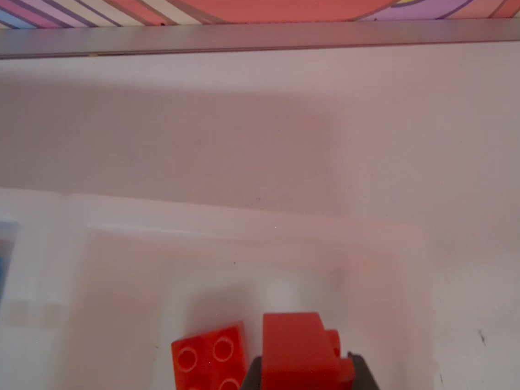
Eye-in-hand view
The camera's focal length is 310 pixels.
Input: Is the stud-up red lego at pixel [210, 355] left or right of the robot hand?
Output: left
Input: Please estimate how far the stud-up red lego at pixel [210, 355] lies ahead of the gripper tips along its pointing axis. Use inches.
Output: 1.3 in
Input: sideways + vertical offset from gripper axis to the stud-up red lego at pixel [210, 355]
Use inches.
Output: 1.6 in left, 1.4 in down
